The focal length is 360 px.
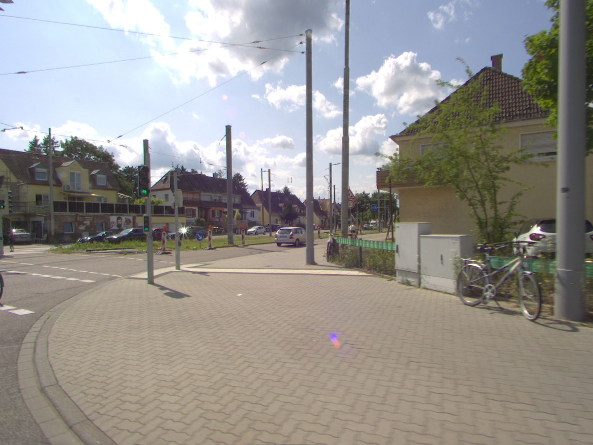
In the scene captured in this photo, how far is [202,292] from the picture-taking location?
8327mm

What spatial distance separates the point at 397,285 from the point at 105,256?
15.8 m

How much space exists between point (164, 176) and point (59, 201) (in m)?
26.3

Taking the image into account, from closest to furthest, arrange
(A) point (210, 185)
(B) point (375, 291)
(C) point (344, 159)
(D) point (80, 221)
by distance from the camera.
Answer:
1. (B) point (375, 291)
2. (C) point (344, 159)
3. (D) point (80, 221)
4. (A) point (210, 185)

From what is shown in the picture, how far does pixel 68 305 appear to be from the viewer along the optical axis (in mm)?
7288

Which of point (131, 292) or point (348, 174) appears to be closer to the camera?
point (131, 292)

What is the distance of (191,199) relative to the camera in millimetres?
62735

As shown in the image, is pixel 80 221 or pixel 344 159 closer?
pixel 344 159

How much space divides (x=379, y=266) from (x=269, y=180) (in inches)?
1535

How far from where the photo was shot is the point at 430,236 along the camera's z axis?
799cm

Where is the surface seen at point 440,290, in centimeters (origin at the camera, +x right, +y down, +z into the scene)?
(294, 134, 750)

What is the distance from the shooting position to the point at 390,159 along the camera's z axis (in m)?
9.31

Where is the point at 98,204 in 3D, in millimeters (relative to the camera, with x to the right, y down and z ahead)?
(-22646, -1924, 41032)

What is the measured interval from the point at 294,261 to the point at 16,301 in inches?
374

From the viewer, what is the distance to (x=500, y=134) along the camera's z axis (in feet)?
28.3

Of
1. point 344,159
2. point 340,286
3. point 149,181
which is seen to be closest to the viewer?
point 340,286

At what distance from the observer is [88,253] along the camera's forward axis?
863 inches

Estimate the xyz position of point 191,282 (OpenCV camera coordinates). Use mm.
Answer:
(-2862, 1576, 9833)

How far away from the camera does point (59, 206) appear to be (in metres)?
37.5

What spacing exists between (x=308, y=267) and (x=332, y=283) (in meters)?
3.64

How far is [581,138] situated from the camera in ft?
16.7

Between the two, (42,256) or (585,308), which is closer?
(585,308)

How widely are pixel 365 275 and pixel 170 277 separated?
5875 millimetres
